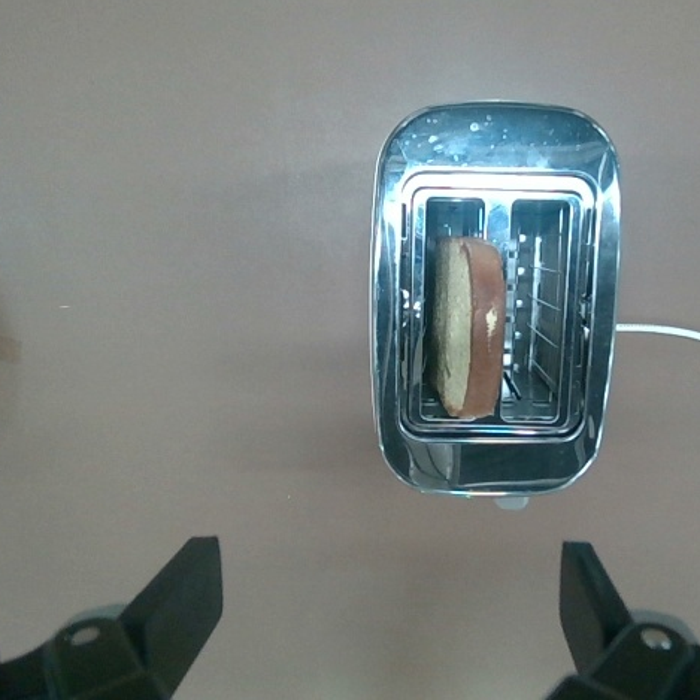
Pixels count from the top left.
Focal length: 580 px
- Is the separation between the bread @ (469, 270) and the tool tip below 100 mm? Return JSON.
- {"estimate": false}
